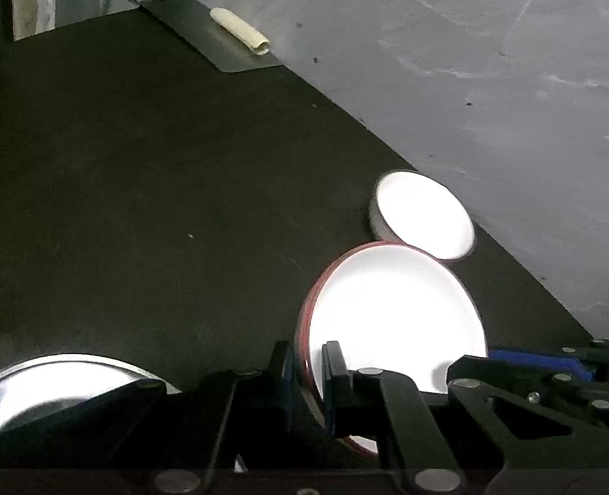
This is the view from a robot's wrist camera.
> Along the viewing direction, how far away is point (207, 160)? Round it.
~34 centimeters
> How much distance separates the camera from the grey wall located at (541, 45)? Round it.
~29 centimeters
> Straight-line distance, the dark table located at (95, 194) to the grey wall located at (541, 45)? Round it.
~35 centimeters
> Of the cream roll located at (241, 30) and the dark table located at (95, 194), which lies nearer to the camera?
The dark table
